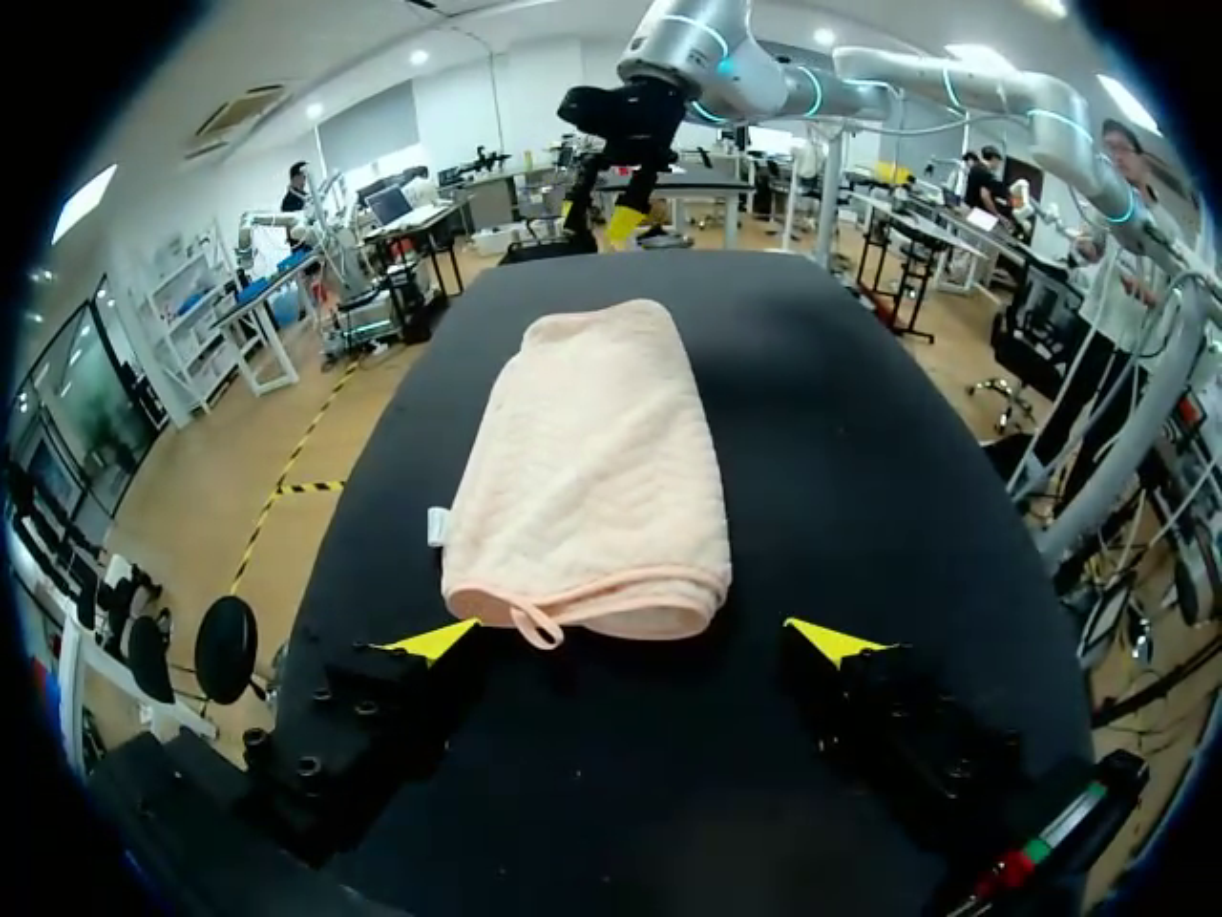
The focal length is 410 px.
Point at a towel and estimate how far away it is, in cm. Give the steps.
Position in the image: (589, 476)
Opposite edges: (457, 494), (716, 461)
Size in pixels = √((716 − 457)² + (494 − 461)²) = 261 px
Real size ≈ 19.0 cm
Depth = focal length × real size ÷ size in pixels = 410 × 19.0 ÷ 261 = 29.8 cm
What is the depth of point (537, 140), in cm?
282.9
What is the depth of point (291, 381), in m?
1.882
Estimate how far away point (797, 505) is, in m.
0.296
